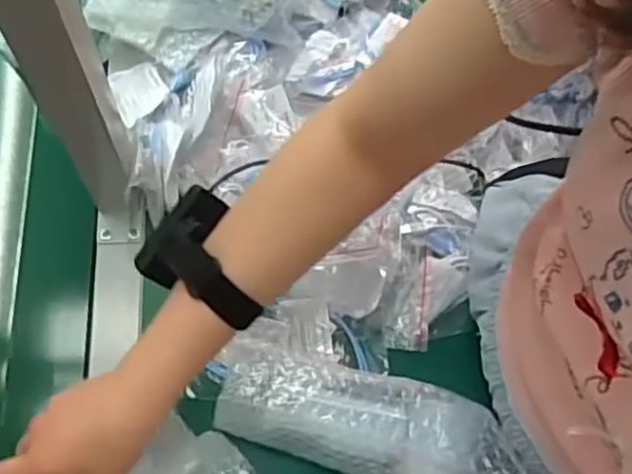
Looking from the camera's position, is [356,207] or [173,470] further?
[173,470]

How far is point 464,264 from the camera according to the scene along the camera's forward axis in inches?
22.62

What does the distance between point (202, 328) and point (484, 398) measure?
0.226 m

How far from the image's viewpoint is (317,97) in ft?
1.900

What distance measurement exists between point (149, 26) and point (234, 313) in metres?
0.318

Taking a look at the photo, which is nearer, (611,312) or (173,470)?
(611,312)

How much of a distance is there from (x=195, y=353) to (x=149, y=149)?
19.9 cm

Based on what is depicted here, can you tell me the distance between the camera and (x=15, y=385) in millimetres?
1096

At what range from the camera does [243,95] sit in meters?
0.563

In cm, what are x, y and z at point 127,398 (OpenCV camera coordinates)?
(-11.6, 9.8, 40.2)

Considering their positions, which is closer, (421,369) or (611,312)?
(611,312)

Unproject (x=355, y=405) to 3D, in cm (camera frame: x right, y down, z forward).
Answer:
(2.4, 11.2, 46.2)

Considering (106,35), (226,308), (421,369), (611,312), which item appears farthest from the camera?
(106,35)

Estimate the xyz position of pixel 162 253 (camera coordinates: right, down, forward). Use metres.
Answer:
(-0.099, 0.010, 0.418)

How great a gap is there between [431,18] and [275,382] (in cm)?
25.6

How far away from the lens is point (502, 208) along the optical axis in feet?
1.751

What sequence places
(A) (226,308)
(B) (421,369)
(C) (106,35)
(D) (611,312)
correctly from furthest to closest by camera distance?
(C) (106,35), (B) (421,369), (A) (226,308), (D) (611,312)

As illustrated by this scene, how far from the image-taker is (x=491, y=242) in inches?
20.67

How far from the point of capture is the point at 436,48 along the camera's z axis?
32.2cm

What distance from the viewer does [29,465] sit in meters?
0.404

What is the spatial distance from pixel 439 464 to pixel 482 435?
1.35 inches

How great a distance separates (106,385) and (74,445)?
4.0cm

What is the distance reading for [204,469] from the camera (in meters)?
0.462
